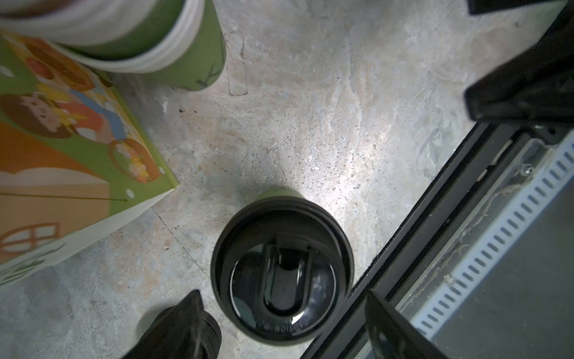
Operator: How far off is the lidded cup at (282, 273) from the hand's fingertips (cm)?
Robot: 1.0 cm
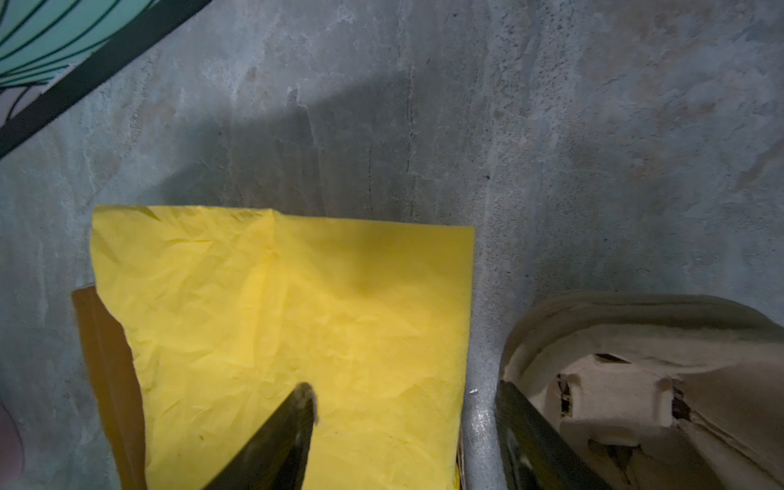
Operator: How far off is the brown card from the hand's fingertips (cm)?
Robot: 19.5 cm
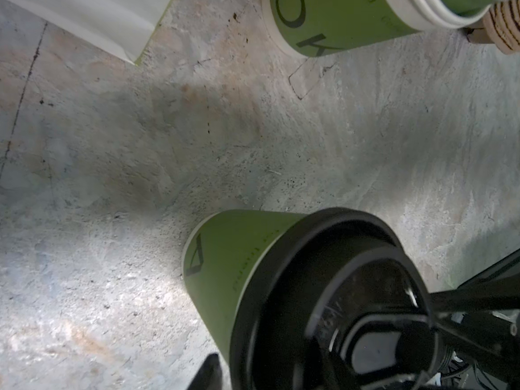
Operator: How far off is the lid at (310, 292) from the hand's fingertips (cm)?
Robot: 2.5 cm
